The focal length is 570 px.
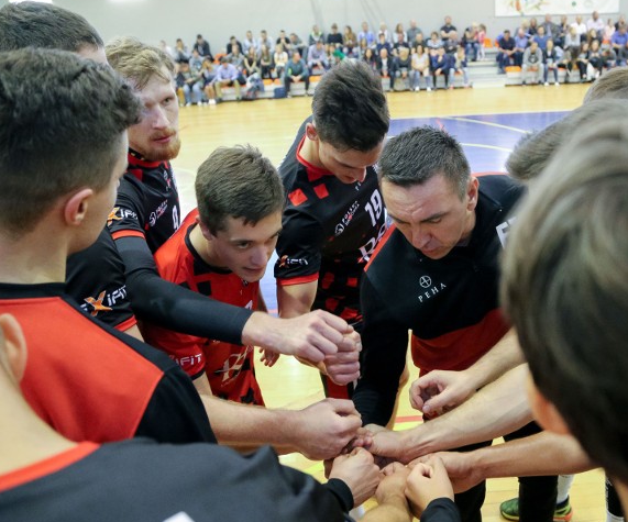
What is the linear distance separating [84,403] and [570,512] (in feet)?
10.5

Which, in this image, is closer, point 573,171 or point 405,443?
point 573,171

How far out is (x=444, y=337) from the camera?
2.75 metres

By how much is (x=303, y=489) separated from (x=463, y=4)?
26113 mm

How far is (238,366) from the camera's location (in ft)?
9.22

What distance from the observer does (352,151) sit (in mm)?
3152

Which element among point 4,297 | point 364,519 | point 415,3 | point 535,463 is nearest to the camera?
point 4,297

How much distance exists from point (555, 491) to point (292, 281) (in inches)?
68.8

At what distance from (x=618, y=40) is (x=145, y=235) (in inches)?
935

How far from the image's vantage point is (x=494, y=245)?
2626 mm

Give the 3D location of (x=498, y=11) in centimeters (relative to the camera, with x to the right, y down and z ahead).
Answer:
(773, -1046, 2393)

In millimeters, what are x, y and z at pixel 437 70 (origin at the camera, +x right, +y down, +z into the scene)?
(4586, -7095, 21251)

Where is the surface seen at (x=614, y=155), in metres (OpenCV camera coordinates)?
(0.43, -0.15, 0.82)

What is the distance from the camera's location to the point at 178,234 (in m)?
2.65

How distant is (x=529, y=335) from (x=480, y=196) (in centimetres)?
194

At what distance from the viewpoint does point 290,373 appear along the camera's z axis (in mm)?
5181

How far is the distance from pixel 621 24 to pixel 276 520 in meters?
25.6

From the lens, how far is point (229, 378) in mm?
2819

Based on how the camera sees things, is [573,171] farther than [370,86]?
No

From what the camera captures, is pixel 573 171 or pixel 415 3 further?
pixel 415 3

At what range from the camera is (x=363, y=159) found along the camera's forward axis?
321cm

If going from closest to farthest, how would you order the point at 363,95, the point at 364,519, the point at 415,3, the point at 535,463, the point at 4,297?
the point at 4,297, the point at 364,519, the point at 535,463, the point at 363,95, the point at 415,3

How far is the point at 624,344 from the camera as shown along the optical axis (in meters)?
0.76
